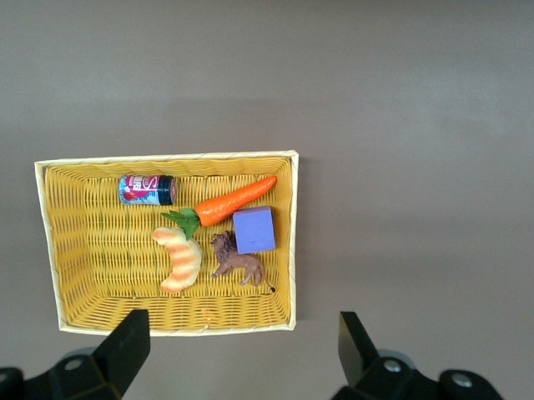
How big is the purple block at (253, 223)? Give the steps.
Actual size ≈ 6.6 cm
Edges: (251, 208), (257, 250)
Apparent size = √((257 − 251)² + (250 − 208)²) = 42 px
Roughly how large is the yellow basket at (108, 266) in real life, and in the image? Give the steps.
Actual size ≈ 38.7 cm
Edges: (48, 250), (294, 240)
Apparent size = √((294 − 48)² + (250 − 240)²) = 246 px
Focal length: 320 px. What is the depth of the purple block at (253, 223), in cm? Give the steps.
Depth = focal length × actual size / apparent size = 320 × 6.6 / 42 = 50.3 cm
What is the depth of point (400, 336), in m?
0.603
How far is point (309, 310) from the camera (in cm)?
58.9
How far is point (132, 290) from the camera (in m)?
0.576
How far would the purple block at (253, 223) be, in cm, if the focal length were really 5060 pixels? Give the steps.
Depth = focal length × actual size / apparent size = 5060 × 6.6 / 42 = 795.1 cm
